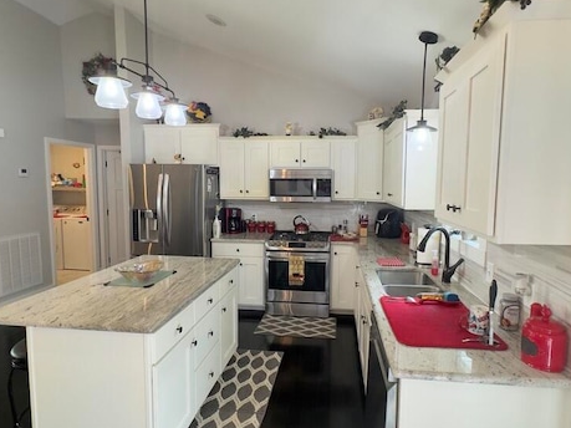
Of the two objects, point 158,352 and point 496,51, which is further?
point 158,352

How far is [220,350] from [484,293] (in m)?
1.90

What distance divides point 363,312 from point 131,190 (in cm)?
300

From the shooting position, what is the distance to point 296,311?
3.84m

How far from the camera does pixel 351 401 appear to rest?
2394 mm

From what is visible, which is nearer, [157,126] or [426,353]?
[426,353]

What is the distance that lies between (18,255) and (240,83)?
3590 mm

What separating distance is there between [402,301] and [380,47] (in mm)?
1956

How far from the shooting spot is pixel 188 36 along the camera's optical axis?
13.6 feet

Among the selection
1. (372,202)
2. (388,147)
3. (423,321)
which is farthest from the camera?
(372,202)

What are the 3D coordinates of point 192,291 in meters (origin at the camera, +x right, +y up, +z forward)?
(-0.57, -0.48, 2.07)

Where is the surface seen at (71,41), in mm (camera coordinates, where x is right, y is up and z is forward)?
(-3044, 2475, 4840)

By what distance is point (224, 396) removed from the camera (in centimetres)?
246

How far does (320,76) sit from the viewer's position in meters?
3.99

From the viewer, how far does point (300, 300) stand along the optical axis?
381 cm

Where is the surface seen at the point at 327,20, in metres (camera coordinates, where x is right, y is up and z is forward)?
(0.33, 1.45, 2.41)

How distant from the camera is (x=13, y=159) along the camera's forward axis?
4.22 m

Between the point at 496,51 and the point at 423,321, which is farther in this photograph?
the point at 423,321

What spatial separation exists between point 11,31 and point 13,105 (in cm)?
89

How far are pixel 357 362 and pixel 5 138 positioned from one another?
4.76 metres

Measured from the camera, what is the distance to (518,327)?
4.96 ft

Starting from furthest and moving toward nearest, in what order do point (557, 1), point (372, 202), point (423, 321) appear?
point (372, 202) > point (423, 321) > point (557, 1)

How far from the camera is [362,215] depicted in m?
4.27
